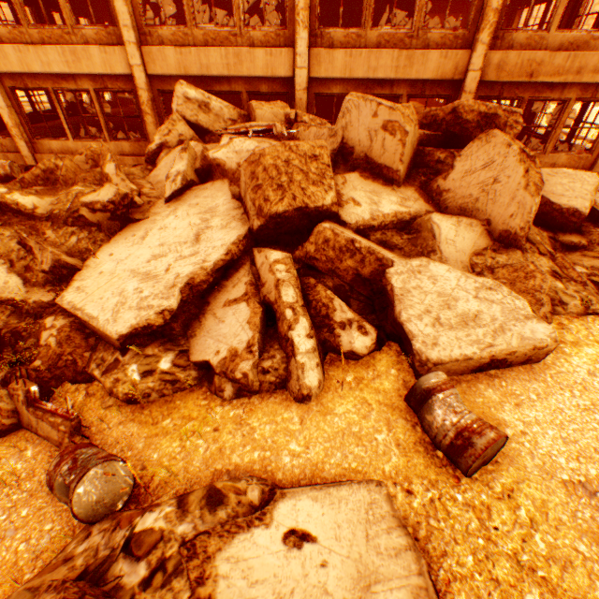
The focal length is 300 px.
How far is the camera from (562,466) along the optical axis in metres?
2.87

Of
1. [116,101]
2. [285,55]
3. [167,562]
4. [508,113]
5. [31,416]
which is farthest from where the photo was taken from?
[116,101]

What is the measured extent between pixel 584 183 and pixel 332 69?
7.16 meters

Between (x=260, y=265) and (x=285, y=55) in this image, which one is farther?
(x=285, y=55)

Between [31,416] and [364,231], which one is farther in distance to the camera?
[364,231]

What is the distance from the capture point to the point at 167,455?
11.2 ft

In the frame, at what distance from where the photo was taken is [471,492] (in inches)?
108

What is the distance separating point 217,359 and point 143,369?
1.01 m

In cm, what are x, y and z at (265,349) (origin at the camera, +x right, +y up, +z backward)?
(-45, -66, -395)

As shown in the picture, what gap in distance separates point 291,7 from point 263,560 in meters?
11.6

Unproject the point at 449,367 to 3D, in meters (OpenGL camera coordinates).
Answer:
(1.77, -0.80, -3.53)

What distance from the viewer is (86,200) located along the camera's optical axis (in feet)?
18.5

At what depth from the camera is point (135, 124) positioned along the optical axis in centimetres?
1659

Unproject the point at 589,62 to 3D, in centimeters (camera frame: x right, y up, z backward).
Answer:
(812, 665, -840)

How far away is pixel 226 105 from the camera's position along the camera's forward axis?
27.7ft

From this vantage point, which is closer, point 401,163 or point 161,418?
point 161,418

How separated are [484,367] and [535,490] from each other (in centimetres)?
135

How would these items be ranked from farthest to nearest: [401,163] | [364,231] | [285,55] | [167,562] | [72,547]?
[285,55], [401,163], [364,231], [72,547], [167,562]

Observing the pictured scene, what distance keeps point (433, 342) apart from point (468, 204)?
3.64 metres

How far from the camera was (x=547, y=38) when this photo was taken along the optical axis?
27.1 ft

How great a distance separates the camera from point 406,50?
8.60 metres

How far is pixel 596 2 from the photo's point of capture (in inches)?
1513

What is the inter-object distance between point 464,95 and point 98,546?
12361mm
